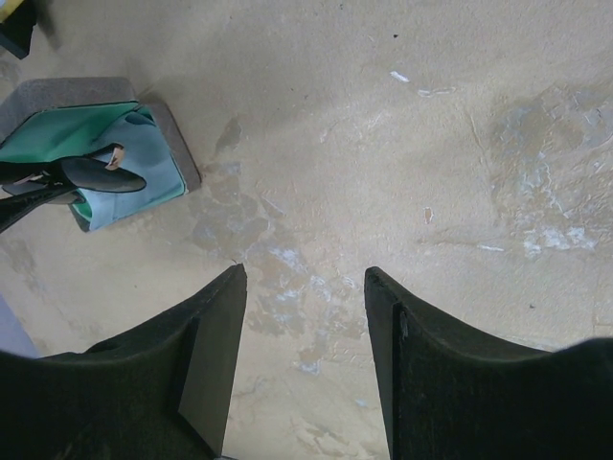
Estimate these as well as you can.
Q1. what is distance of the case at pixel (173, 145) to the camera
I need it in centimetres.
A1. 25.8

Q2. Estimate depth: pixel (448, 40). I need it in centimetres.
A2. 16.8

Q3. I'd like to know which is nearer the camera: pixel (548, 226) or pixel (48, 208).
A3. pixel (548, 226)

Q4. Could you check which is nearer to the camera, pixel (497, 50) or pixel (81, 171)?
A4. pixel (497, 50)

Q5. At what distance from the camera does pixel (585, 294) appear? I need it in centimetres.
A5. 18.4

